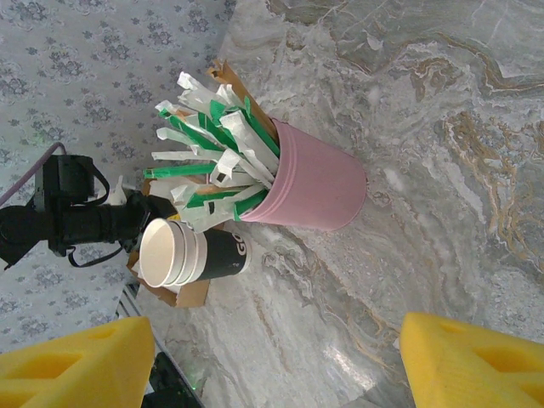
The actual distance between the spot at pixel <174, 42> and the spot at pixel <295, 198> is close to 50.3 cm.
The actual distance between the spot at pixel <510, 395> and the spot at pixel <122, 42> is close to 69.2 cm.
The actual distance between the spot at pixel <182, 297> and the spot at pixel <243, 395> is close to 17.5 cm.
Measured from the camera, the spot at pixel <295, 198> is 31.2 cm away.
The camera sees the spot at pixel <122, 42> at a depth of 58.6 cm.
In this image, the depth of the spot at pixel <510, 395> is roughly 5.4 cm.
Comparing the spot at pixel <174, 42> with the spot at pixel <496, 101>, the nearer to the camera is the spot at pixel <496, 101>.
